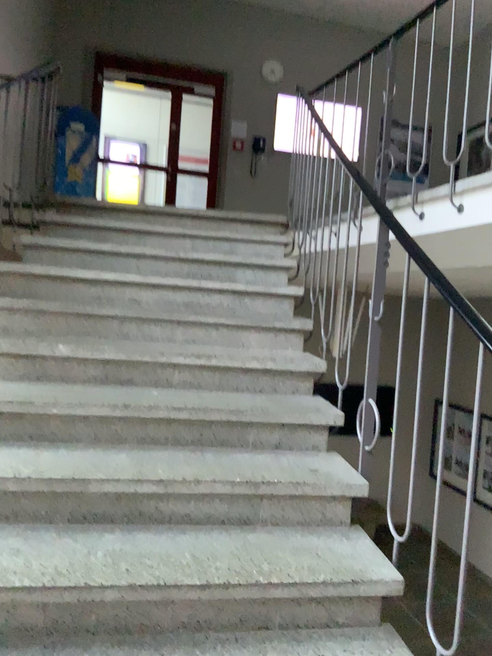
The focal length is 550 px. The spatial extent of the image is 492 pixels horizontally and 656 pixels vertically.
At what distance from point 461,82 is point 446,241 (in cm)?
75

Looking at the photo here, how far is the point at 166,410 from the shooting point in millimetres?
2021

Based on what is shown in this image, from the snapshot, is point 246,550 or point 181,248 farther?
point 181,248

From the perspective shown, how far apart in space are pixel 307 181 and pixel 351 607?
105 inches

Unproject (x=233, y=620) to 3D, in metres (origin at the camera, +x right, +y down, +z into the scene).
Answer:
(-0.03, 0.81, 1.49)

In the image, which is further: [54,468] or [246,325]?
[246,325]

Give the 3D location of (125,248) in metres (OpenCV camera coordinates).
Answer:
(-0.70, -0.43, 3.23)

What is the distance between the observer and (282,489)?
178 centimetres

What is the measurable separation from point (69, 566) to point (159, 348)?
1.11m

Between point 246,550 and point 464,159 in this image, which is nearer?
point 246,550

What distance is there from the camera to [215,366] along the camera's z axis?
2352mm

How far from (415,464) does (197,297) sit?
5.19 ft

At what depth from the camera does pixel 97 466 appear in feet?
5.84

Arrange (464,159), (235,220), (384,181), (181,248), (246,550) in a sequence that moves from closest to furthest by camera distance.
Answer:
(246,550), (464,159), (384,181), (181,248), (235,220)

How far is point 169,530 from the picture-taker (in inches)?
67.1

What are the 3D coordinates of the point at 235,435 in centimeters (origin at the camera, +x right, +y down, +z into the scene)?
(-3, 43, 206)

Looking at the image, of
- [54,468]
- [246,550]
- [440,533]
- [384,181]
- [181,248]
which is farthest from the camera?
[181,248]

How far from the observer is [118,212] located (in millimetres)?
3773

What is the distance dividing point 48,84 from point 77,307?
1735 mm

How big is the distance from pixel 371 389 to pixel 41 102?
2.77 m

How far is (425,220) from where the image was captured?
2707 millimetres

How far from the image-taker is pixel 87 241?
3.19 m

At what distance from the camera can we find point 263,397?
7.27 feet
